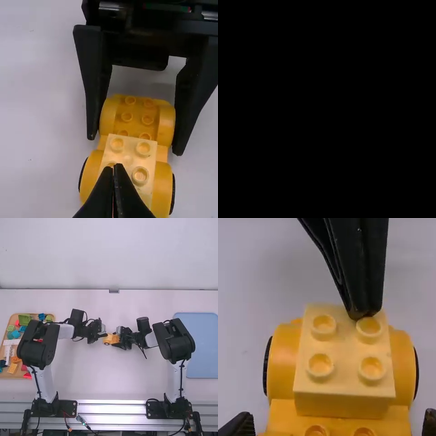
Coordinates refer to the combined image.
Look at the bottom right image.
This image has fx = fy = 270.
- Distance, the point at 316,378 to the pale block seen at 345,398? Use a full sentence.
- The pale block seen at 345,398 lies at a distance from the point at 316,378 of about 0.5 inches.
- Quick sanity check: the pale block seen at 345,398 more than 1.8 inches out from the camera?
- Yes
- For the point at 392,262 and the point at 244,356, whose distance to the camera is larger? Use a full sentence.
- Comparing how far the point at 392,262 and the point at 244,356 are from the camera, the farther is the point at 392,262.
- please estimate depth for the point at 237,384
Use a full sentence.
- The camera is separated from the point at 237,384 by 5.0 inches.
